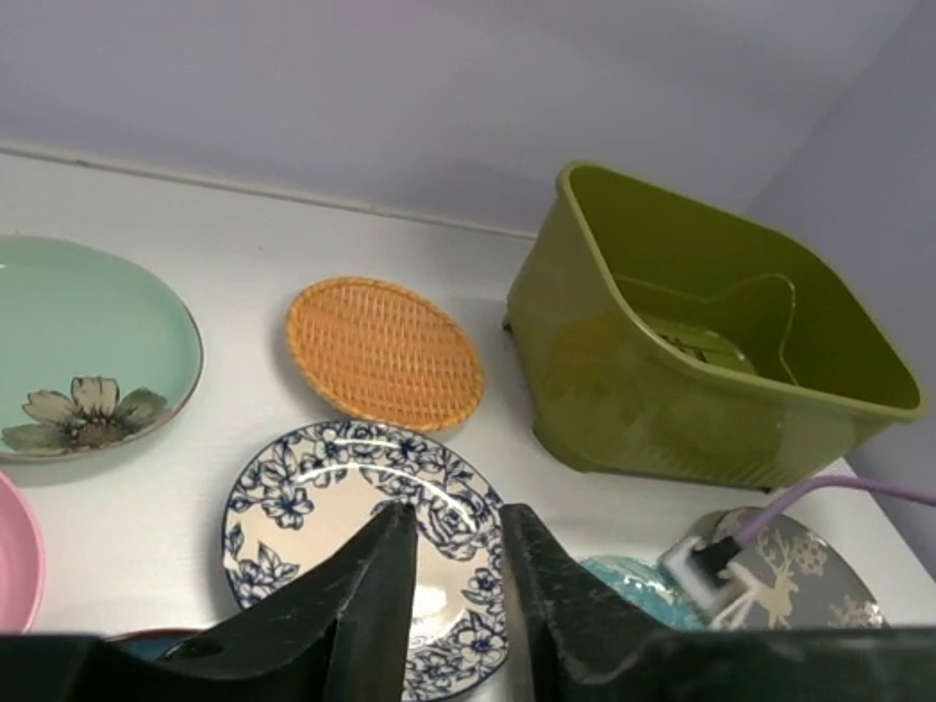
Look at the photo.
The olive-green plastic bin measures 14 in across.
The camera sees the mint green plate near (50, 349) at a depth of 18 in.
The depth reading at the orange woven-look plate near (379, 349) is 24 in.
